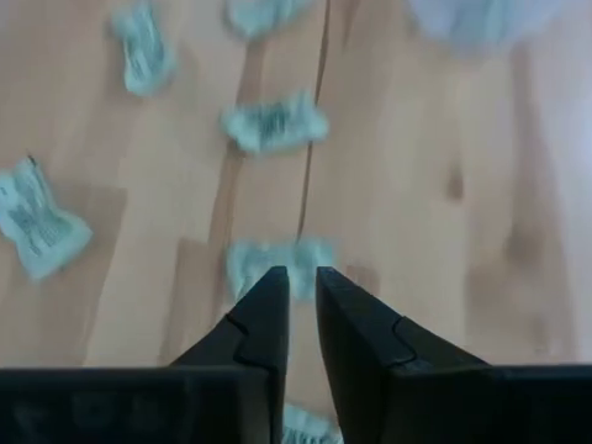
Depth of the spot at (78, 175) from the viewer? About 19.4 cm
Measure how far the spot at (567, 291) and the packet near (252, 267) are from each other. About 16.3 cm
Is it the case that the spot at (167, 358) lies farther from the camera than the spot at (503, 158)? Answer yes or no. No
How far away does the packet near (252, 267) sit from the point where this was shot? About 19.3 cm
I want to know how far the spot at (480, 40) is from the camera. About 25.1 cm
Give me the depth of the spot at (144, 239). About 19.0 cm
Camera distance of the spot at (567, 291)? About 21.4 cm
